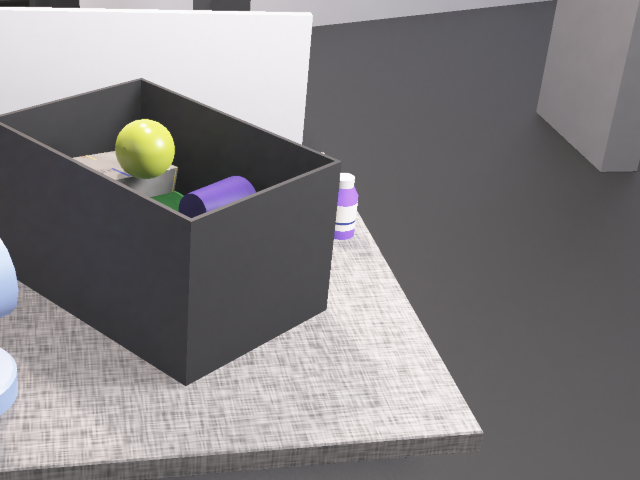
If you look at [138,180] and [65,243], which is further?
[138,180]

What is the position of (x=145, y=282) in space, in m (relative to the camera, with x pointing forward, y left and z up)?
(1.264, 0.205, -0.050)

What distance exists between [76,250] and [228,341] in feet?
0.734

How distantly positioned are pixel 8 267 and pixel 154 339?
215 millimetres

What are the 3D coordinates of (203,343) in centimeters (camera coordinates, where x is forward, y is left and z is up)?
(127.1, 13.8, -12.3)

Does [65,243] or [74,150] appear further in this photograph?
[74,150]

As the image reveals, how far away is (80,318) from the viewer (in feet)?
4.533

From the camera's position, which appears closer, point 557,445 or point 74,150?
point 74,150

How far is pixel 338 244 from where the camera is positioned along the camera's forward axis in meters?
1.627

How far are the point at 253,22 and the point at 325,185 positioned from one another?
75.9 cm

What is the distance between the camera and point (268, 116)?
6.921ft

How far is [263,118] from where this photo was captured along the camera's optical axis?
83.03 inches

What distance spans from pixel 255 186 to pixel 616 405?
4.326ft

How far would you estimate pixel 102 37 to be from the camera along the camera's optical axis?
196.1 centimetres

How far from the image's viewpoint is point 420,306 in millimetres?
2757

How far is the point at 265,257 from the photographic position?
51.34 inches

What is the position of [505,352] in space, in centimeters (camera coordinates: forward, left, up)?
(259.9, -44.9, -27.2)

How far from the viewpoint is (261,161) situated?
1.442m

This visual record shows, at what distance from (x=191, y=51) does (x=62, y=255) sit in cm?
75.3

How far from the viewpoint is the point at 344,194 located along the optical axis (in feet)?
5.282

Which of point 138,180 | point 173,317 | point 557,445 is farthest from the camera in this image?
point 557,445

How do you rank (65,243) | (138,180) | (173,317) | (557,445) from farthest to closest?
(557,445) → (138,180) → (65,243) → (173,317)

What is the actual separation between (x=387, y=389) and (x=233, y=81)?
3.052 ft
